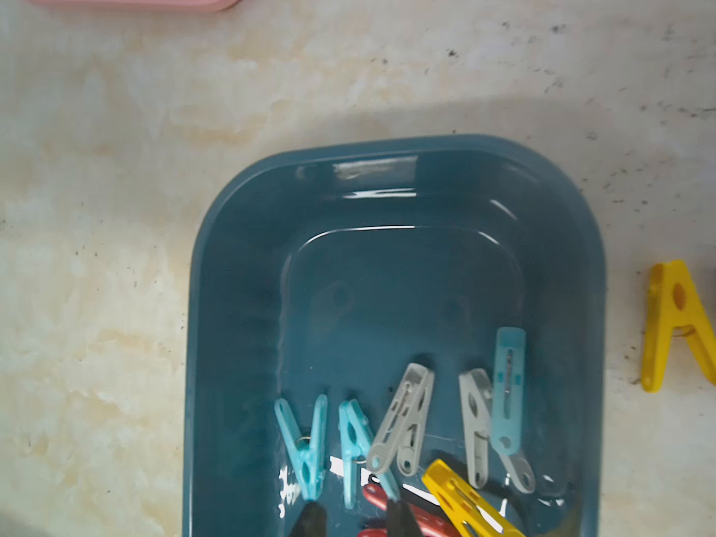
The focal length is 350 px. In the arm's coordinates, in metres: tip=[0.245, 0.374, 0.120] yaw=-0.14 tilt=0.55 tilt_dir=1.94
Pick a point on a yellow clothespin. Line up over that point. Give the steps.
Yellow clothespin: at (678, 323)
Spot straight below the gripper: (410, 408)
Offset right in the picture ≈ 0.118 m
Offset up in the picture ≈ 0.044 m
Picture right, in the arm's axes = (cos(yaw), sin(yaw)) = (cos(-0.14), sin(-0.14)) = (0.990, -0.140)
Picture up, in the arm's axes = (-sin(yaw), cos(yaw)) = (0.140, 0.990)
Move = offset right × picture right + offset up × picture up = 0.118 × (0.990, -0.140) + 0.044 × (0.140, 0.990) = (0.123, 0.027) m
Target = tip + move = (0.245, 0.374) + (0.123, 0.027) = (0.368, 0.401) m
Length of the move = √(0.123² + 0.027²) = 0.126 m
Already lined up (within 0.02 m)? 0.126 ≥ 0.02, so no
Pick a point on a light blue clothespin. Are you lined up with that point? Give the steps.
Light blue clothespin: at (352, 442)
Spot straight below the gripper: (410, 408)
Offset right in the picture ≈ -0.032 m
Offset up in the picture ≈ -0.021 m
Picture right, in the arm's axes = (cos(yaw), sin(yaw)) = (cos(-0.14), sin(-0.14)) = (0.990, -0.140)
Picture up, in the arm's axes = (-sin(yaw), cos(yaw)) = (0.140, 0.990)
Move = offset right × picture right + offset up × picture up = -0.032 × (0.990, -0.140) + (-0.021) × (0.140, 0.990) = (-0.035, -0.016) m
Target = tip + move = (0.245, 0.374) + (-0.035, -0.016) = (0.210, 0.358) m
Length of the move = √((-0.035)² + (-0.016)²) = 0.038 m
Lined up (within 0.02 m)? 0.038 ≥ 0.02, so no
